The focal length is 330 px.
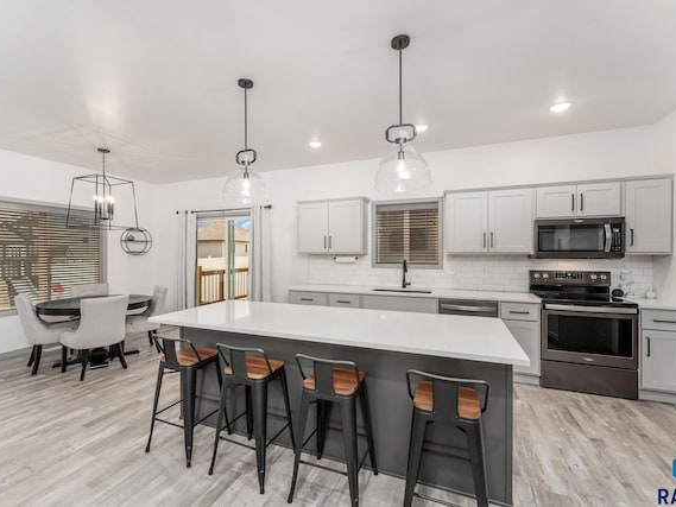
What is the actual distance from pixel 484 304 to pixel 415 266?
114 centimetres

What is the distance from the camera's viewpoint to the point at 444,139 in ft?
13.2

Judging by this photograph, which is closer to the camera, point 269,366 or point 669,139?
point 269,366

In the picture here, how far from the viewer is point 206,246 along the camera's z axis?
6.15 meters

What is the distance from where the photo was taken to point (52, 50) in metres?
2.18

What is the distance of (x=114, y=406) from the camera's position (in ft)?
9.83

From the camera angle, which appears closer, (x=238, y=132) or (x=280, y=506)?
(x=280, y=506)

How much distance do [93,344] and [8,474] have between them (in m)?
1.70

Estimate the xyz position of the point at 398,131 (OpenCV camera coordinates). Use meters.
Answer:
(0.39, -0.79, 2.15)

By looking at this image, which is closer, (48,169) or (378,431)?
(378,431)

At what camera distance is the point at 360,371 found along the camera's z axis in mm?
2141

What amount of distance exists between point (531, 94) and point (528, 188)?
116 cm

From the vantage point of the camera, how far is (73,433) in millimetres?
2541

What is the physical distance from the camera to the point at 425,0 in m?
1.82

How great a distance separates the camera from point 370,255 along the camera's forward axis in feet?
15.8

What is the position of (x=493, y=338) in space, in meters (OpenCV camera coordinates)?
(0.90, 0.50, 1.94)

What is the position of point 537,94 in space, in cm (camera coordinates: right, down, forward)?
(172, -137, 289)

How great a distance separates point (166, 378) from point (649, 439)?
14.6 feet

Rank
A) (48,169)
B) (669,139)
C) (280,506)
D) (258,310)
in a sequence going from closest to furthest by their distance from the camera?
(280,506), (258,310), (669,139), (48,169)

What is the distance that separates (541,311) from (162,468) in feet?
11.9

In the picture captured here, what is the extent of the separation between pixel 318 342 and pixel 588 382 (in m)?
3.01

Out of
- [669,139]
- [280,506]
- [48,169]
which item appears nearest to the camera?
[280,506]

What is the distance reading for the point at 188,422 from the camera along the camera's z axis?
2199mm
